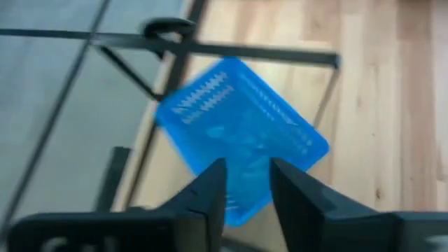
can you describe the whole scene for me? a blue plastic basket with slotted sides sits tilted on a light wooden surface, with thin dark bars crossing over and beside it. dark gripper fingers show at the bottom edge, and there's a grey area on the left. the picture is pretty blurry.
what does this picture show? a blurry view from a gripper of a blue slotted plastic basket on a light wood surface, with some dark bars around it.
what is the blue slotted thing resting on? a light wooden surface
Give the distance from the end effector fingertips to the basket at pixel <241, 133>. 6.9 inches
